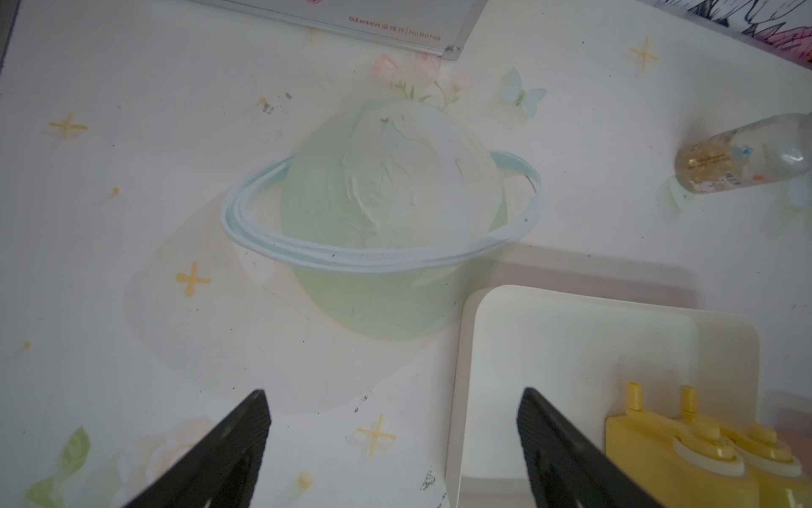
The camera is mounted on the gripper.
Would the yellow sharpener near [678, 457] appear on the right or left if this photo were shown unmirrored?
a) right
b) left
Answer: a)
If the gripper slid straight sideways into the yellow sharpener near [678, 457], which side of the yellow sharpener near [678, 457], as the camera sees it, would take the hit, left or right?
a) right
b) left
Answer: b)
